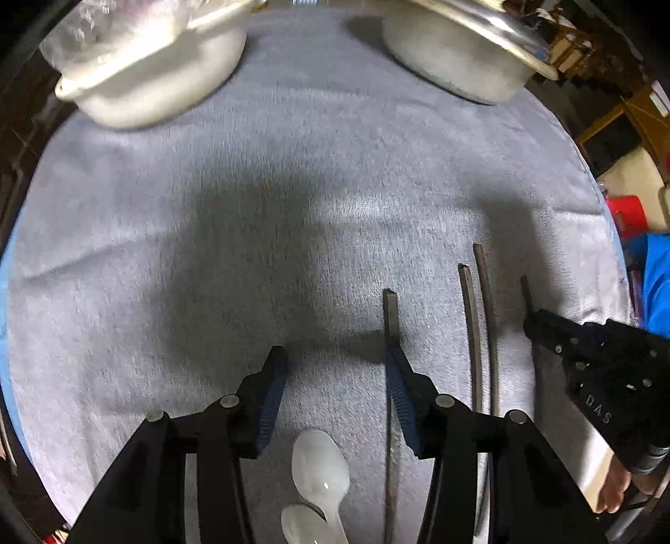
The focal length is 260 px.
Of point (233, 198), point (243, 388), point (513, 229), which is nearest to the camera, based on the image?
point (243, 388)

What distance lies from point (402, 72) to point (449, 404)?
29.0 centimetres

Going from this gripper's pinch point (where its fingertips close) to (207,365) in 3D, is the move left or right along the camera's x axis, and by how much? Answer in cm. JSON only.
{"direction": "left", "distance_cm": 6.7}

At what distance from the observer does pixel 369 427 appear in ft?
0.416

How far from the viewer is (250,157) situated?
14.6 centimetres

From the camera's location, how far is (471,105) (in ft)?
0.644

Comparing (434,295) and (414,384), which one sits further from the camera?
(434,295)

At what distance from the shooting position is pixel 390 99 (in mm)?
176

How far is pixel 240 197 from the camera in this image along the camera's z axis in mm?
140

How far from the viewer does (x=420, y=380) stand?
0.088 metres

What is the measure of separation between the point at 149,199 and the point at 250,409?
0.149 m

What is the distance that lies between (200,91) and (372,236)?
0.183 metres

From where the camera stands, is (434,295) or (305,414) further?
(434,295)

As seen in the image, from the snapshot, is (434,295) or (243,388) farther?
(434,295)

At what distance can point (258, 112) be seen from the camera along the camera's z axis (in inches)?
6.09

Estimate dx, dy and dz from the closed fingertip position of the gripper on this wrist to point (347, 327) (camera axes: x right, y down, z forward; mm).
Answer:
(7, -13, 5)

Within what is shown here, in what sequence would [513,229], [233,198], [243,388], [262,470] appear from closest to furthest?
1. [243,388]
2. [262,470]
3. [233,198]
4. [513,229]

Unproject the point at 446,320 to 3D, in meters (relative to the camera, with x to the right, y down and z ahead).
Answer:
(0.068, 0.020, 0.144)

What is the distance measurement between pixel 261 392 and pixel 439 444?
0.198 ft

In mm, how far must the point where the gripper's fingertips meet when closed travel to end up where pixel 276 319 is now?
35

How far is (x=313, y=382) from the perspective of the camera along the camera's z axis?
12.7 cm

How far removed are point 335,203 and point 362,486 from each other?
0.172 m

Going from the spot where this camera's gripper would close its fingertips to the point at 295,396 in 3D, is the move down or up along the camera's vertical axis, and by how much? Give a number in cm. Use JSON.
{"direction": "down", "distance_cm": 2.2}

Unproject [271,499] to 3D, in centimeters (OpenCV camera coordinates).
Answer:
(-3.7, 12.5, 10.9)

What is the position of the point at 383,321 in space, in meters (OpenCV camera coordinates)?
(0.027, 0.019, 0.139)

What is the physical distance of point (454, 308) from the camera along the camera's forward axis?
0.147 m

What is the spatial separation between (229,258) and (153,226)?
0.060 m
